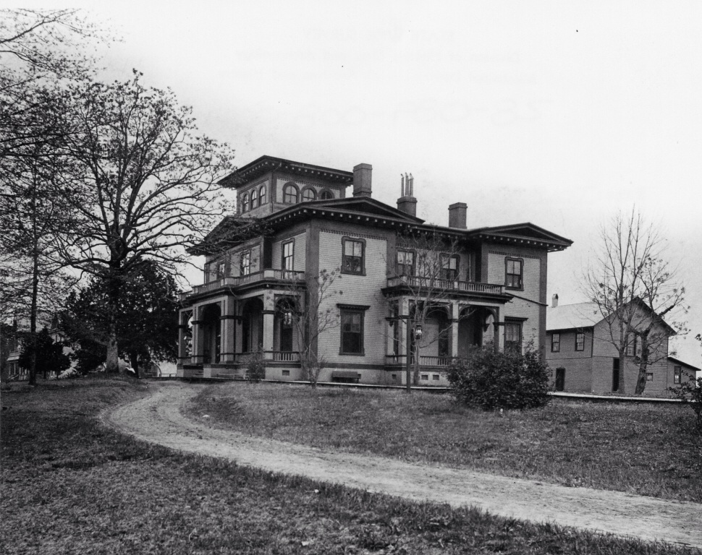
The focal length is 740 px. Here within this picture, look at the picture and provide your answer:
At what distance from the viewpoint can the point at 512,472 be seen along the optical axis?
1312 cm

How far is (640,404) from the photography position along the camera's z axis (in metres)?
20.5

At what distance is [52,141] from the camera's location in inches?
512

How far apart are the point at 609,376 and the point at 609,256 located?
1491cm

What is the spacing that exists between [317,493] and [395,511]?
5.34ft

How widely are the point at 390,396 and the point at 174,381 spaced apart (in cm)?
2494

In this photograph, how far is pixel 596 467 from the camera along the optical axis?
13.4 m

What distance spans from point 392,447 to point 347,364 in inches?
1027

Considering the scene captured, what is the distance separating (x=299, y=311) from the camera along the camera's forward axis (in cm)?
4044

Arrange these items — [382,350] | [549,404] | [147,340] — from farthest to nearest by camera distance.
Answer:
1. [147,340]
2. [382,350]
3. [549,404]

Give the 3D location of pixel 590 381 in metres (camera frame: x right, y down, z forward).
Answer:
(17.87, 7.79, 55.34)

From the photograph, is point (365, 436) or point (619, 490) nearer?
point (619, 490)

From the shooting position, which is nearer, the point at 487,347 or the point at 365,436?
the point at 365,436

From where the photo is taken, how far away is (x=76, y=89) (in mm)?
22344

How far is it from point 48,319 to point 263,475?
2227 cm

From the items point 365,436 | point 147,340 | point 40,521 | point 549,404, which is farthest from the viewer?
point 147,340

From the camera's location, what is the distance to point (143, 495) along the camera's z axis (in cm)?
1026

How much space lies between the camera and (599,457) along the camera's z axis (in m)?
14.2

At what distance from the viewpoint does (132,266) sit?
3503 cm

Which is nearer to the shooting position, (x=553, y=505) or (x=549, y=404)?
(x=553, y=505)

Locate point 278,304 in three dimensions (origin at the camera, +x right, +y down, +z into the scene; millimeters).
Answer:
(-4054, 1528, 41844)

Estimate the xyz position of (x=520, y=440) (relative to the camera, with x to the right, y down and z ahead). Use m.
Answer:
(3.70, 3.56, 16.20)

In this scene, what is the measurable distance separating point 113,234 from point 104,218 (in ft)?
3.20
